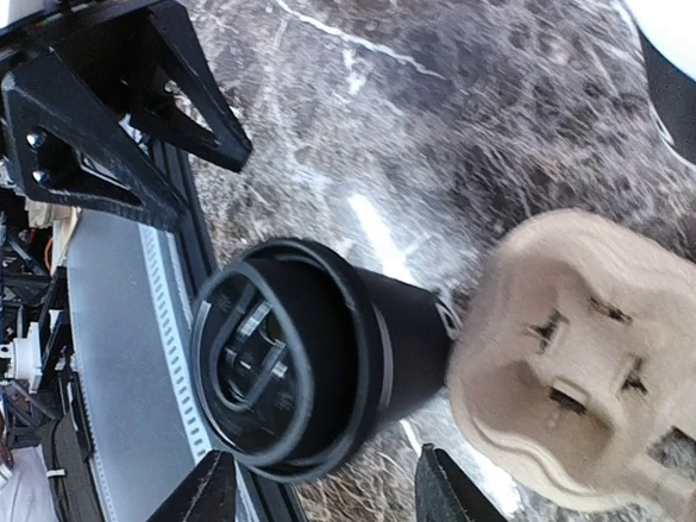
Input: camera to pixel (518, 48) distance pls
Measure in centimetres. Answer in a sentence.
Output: Pixel (518, 48) appears at a camera distance of 19.9 cm.
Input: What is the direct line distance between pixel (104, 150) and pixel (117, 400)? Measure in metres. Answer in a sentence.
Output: Pixel (104, 150) and pixel (117, 400) sit about 0.500 m from each other.
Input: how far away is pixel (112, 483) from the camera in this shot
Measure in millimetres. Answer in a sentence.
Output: Pixel (112, 483) is at a depth of 493 mm.
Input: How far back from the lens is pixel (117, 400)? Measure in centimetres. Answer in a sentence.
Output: Pixel (117, 400) lies at roughly 48.2 cm from the camera.
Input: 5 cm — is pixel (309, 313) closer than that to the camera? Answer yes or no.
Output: no
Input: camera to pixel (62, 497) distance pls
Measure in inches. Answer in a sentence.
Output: Looking through the camera, pixel (62, 497) is about 26.7 in away.
